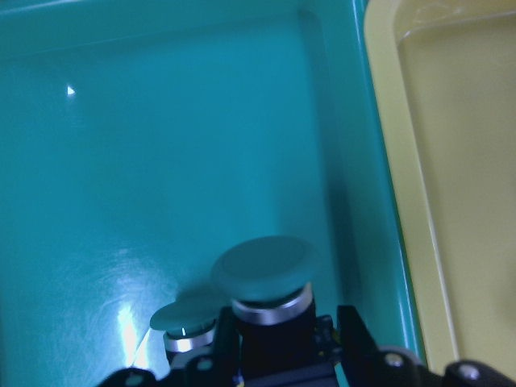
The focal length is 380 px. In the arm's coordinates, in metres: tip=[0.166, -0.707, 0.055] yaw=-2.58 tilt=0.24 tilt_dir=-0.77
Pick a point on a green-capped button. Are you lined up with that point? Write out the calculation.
Green-capped button: pixel (264, 269)
Where the gripper would land: (287, 328)
Offset right in the picture ≈ -0.008 m
Offset up in the picture ≈ 0.026 m
Picture right, in the arm's axes = (cos(yaw), sin(yaw)) = (cos(-2.58), sin(-2.58)) = (-0.846, -0.533)
Picture up, in the arm's axes = (-sin(yaw), cos(yaw)) = (0.533, -0.846)
Move = offset right * picture right + offset up * picture up = -0.008 * (-0.846, -0.533) + 0.026 * (0.533, -0.846) = (0.021, -0.018) m
Target = tip + move = (0.166, -0.707) + (0.021, -0.018) = (0.187, -0.725) m
Distance to move = sqrt(0.021^2 + (-0.018)^2) = 0.028 m
Lined up (within 0.02 m)? 0.028 >= 0.02, so no
